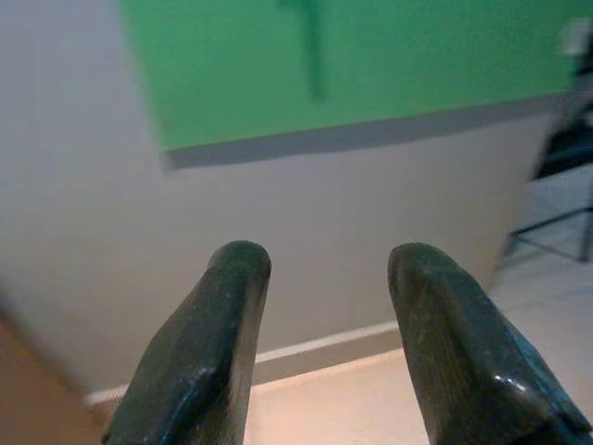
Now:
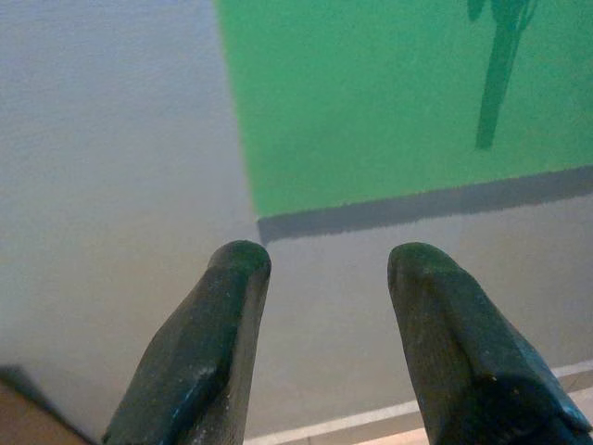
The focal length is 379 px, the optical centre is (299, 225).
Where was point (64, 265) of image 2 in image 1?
[67, 165]
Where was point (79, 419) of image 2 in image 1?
[60, 322]
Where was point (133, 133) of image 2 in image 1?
[123, 68]
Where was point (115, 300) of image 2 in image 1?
[100, 201]
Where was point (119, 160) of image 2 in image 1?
[112, 86]
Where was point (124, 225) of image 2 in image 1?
[112, 136]
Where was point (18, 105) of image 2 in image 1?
[52, 41]
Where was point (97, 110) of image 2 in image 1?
[102, 49]
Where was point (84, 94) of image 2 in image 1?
[95, 38]
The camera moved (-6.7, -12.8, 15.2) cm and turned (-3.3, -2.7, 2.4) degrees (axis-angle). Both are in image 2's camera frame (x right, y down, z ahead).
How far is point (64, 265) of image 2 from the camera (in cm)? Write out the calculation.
Match in image 1: (67, 165)
Lens distortion: small
Corrected for the turn = (67, 165) rotated by (3.3, 2.7, -2.4) degrees = (86, 154)
Parallax in y = 154 − 265 = -111 px
Pixels from centre = 154 − 225 = -71 px
Depth = (focal length × move down − pixels from centre × move ahead) / parallax = (379 × (-12.8) − (-71) × 15.2) / (-111) = (-4851.2 − (-1079.2)) / (-111) = -3772 / (-111) = 34.0 cm
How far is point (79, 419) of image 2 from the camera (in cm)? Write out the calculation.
Match in image 1: (60, 322)
Lens distortion: small
Corrected for the turn = (60, 322) rotated by (3.3, 2.7, -2.4) degrees = (91, 306)
Parallax in y = 306 − 419 = -113 px
Pixels from centre = 306 − 225 = 81 px
Depth = (focal length × move down − pixels from centre × move ahead) / parallax = (379 × (-12.8) − 81 × 15.2) / (-113) = (-4851.2 − 1231.2) / (-113) = -6082.4 / (-113) = 53.8 cm
